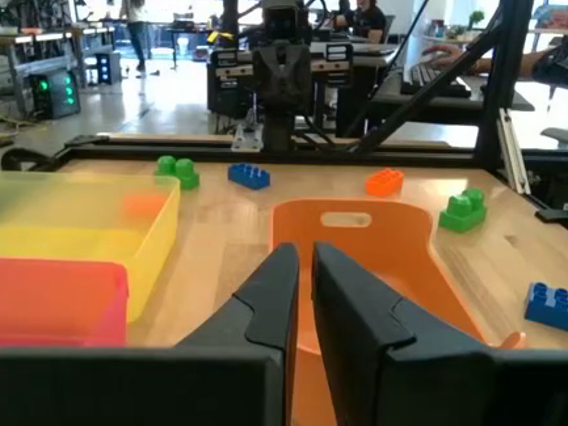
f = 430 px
[request] Is it a move to the right to line the TCP up with the blue block located at (x=558, y=308)? Return a boolean.
[reply] True
[request] what depth is the blue block located at (x=558, y=308) at
Answer in cm.
[reply] 34.8
